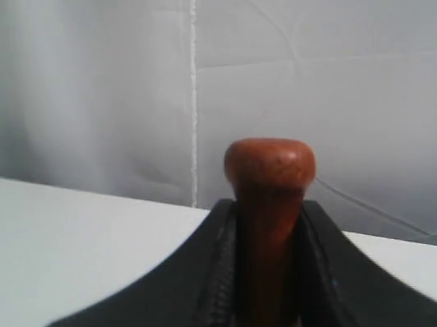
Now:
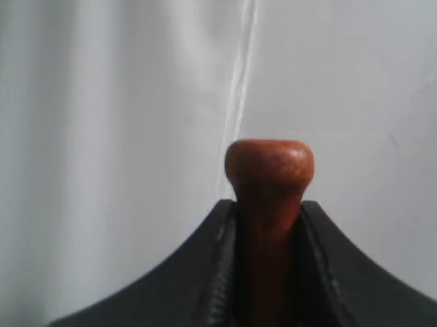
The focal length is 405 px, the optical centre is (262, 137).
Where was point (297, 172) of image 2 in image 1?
moved
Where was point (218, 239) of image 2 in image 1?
on the gripper
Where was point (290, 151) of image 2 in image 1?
moved
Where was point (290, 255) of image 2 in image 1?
on the gripper
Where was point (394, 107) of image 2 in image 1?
out of view
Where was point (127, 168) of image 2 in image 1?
out of view
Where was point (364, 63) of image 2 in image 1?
out of view
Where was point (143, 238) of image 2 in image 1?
out of view
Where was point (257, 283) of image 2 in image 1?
on the gripper
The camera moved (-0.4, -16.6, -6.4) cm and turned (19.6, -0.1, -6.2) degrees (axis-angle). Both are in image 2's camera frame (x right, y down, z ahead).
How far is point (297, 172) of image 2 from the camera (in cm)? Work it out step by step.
Match in image 1: it moved, so can't triangulate
Estimated depth ≈ 10.6 cm
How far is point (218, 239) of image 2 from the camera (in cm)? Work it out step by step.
Match in image 1: it moves with the camera, so can't triangulate
Estimated depth ≈ 9.1 cm
